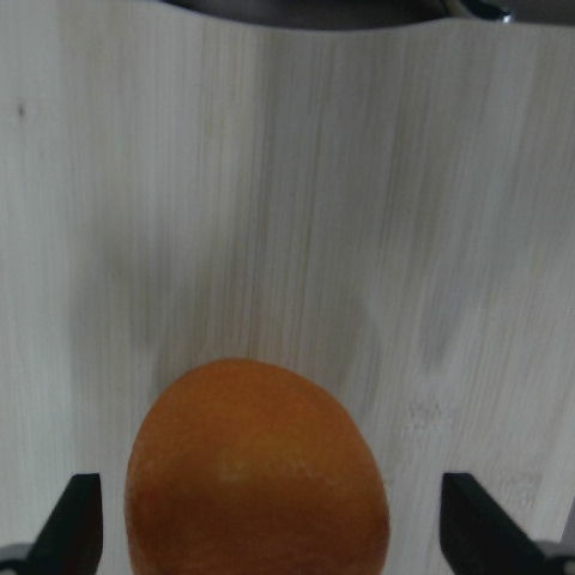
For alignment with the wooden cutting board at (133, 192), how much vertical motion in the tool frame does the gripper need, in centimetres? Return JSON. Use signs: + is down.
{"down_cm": -8.5}
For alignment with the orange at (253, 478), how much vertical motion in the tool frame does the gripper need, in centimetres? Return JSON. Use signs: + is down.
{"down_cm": -1.8}
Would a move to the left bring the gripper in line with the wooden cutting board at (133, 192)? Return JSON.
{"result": true}
